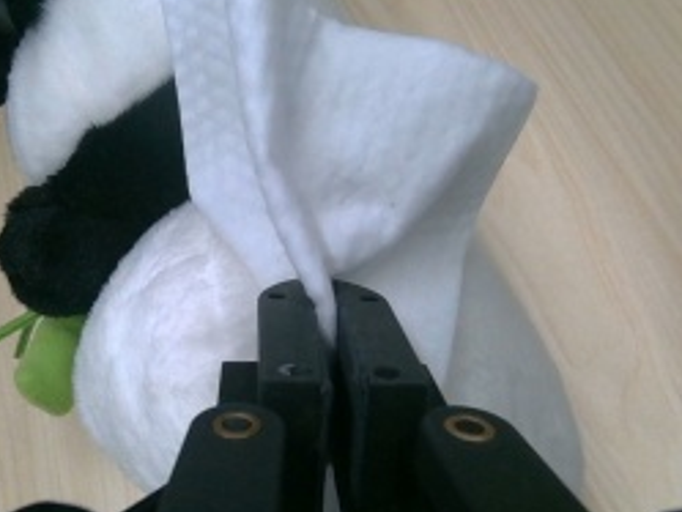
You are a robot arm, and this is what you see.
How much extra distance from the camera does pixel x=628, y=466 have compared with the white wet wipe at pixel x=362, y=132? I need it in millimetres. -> 95 mm behind.
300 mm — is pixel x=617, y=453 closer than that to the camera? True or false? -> True.
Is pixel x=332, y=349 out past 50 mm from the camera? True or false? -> True.
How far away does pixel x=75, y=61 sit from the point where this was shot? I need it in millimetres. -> Close to 151 mm.
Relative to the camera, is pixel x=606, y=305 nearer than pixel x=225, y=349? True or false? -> False.
